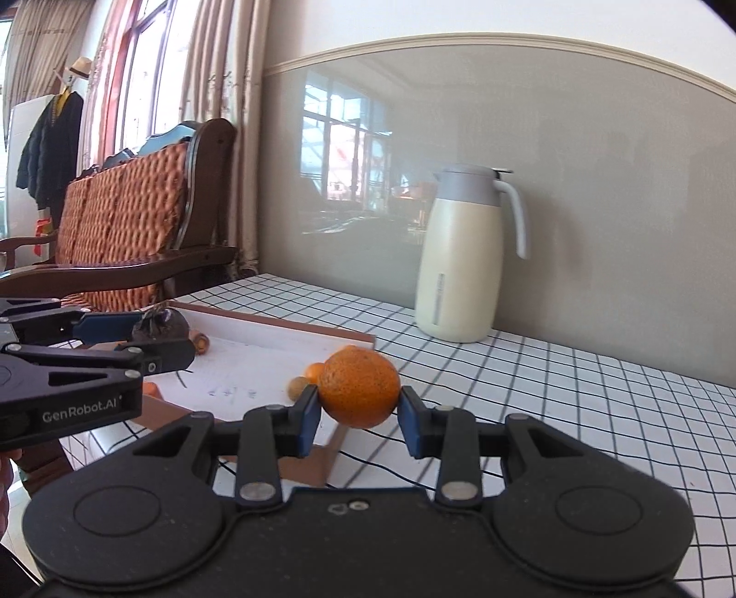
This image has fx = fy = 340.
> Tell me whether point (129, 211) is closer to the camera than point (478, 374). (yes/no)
no
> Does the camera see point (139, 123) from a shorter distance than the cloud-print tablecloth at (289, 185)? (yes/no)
not visible
